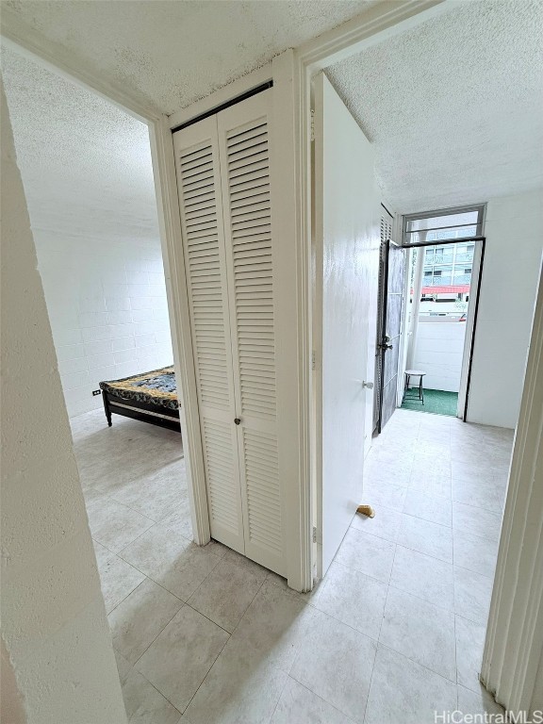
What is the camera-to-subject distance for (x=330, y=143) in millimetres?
1149

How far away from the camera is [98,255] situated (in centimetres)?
400

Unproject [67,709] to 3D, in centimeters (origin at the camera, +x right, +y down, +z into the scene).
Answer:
(-45, 77, 63)

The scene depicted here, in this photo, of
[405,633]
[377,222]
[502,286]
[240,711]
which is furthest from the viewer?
[502,286]

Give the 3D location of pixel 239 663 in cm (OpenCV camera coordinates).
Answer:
(-13, 123, 117)

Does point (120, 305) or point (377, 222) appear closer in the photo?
point (377, 222)

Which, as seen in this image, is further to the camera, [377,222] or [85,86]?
[377,222]

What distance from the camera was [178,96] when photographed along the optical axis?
1.21 m

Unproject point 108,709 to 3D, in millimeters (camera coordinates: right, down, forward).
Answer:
(-414, 884, 727)

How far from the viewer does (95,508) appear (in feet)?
6.96

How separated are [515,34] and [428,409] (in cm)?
352

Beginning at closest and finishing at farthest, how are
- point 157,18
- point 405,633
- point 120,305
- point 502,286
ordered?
point 157,18 → point 405,633 → point 502,286 → point 120,305

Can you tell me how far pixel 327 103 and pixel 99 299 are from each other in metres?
3.96

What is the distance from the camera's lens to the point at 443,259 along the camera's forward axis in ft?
14.0

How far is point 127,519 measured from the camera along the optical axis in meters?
2.01

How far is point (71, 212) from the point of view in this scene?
3.02 metres

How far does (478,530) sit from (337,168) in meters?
2.23

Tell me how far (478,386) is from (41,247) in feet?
17.6

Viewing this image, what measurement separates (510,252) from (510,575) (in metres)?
3.09

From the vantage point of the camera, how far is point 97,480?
247 centimetres

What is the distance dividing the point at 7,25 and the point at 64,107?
0.59 m

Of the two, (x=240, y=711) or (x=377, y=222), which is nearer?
(x=240, y=711)

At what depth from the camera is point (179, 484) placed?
7.79 feet
